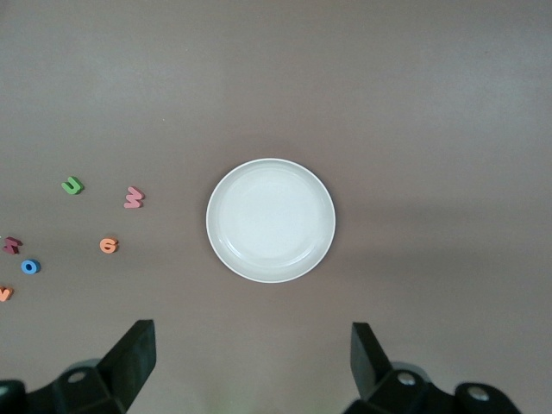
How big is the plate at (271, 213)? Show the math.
True size ≈ 19.8 cm
Edge pixels: (206, 220), (335, 220)
Size in the image = 335 − 206 = 129 px
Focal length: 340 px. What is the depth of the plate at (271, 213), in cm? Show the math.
Distance = focal length × true size / size in the image = 340 × 19.8 / 129 = 52.2 cm
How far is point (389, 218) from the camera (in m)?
0.532
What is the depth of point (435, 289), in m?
0.559
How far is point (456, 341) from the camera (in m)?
0.582
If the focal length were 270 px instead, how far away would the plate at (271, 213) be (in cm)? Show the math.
Distance = focal length × true size / size in the image = 270 × 19.8 / 129 = 41.4 cm
